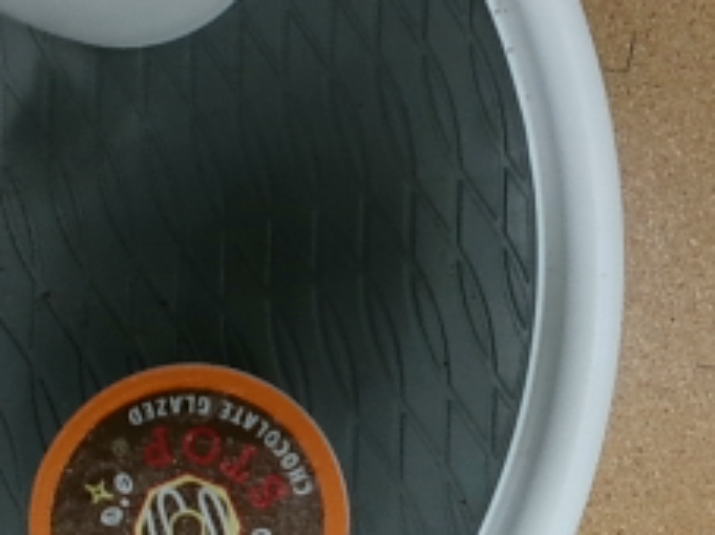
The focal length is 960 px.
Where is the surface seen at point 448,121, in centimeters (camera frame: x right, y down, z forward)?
(1.9, -3.1, 20.0)

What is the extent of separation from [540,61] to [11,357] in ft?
0.404

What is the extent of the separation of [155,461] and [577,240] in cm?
9.3

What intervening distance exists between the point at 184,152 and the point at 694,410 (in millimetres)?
264

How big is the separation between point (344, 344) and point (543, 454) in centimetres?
4.6

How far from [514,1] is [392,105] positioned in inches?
1.28

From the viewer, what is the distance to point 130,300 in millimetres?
199

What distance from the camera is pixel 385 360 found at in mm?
201

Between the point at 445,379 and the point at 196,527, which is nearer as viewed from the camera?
the point at 196,527

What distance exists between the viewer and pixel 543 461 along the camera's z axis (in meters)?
0.195

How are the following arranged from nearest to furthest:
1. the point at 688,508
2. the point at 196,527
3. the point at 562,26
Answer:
the point at 196,527 < the point at 562,26 < the point at 688,508

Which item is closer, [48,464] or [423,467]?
[48,464]

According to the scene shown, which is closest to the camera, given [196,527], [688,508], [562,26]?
[196,527]

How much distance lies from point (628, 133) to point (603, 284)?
20.6 cm

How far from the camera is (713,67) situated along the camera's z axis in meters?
0.382

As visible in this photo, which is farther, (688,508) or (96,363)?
(688,508)

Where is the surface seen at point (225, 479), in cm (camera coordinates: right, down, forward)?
(-2.1, 3.4, 15.5)

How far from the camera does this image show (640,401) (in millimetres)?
383

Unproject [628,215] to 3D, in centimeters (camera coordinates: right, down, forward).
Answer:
(10.7, -2.1, 38.1)

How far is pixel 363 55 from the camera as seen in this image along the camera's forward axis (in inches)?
7.86

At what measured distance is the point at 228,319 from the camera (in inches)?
7.86

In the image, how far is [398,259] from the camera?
0.658 feet

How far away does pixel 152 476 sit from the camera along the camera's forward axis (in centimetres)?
15.5
